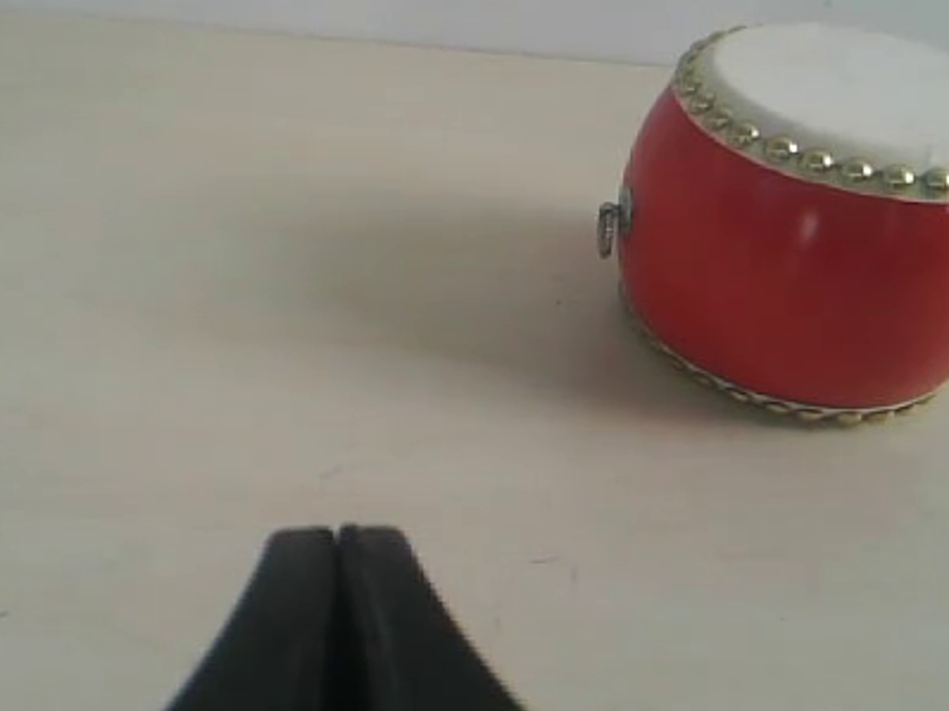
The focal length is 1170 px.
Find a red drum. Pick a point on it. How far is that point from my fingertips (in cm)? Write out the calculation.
Where the fingertips would meet: at (340, 613), depth ≈ 12.0 cm
Red drum: at (828, 222), depth ≈ 36.3 cm
Ahead = object depth - fingertip depth = 36.3 - 12.0 = 24.3 cm
Right of the fingertips ≈ 15.4 cm
Down from the fingertips ≈ -5.6 cm
Straight-line distance = sqrt(ahead^2 + right^2 + down^2) = sqrt(24.3^2 + 15.4^2 + (-5.6)^2) = 29.3 cm
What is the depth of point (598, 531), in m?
0.365
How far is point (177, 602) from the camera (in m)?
0.333
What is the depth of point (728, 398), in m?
0.424
